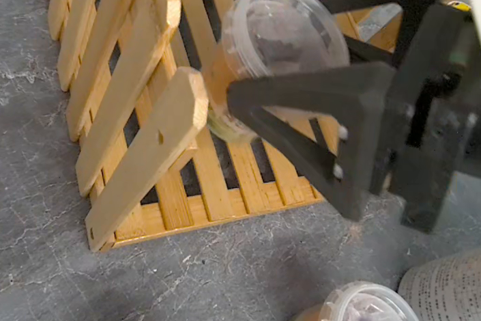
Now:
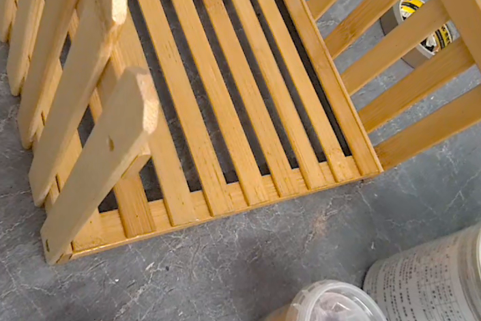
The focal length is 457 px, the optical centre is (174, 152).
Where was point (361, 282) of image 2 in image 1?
[395, 286]
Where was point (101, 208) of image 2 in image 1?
[143, 201]
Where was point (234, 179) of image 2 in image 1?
[271, 179]
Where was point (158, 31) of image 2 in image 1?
[201, 34]
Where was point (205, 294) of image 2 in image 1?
[239, 289]
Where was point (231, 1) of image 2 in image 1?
hidden
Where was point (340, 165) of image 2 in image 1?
hidden
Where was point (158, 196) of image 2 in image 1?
[197, 191]
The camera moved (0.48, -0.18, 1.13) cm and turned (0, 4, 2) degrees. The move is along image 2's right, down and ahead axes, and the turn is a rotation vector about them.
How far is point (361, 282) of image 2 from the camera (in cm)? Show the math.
In image 1: (395, 286)
Lens distortion: small, but non-square pixels can throw off triangulation
Depth by eye ≈ 36.0 cm
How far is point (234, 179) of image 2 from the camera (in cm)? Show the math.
In image 1: (271, 179)
Lens distortion: small
Corrected for the turn = (271, 179) rotated by (0, -4, -2) degrees = (239, 176)
Parallax in x = 239 − 234 = 5 px, too small to triangulate
Depth by eye ≈ 34.1 cm
